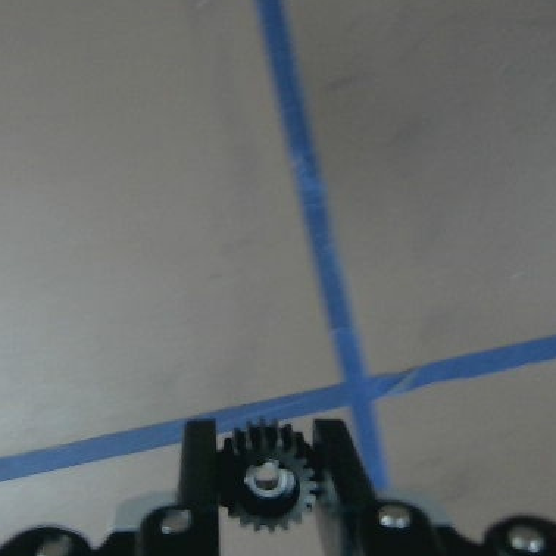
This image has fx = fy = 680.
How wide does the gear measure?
Somewhere near 18 millimeters.
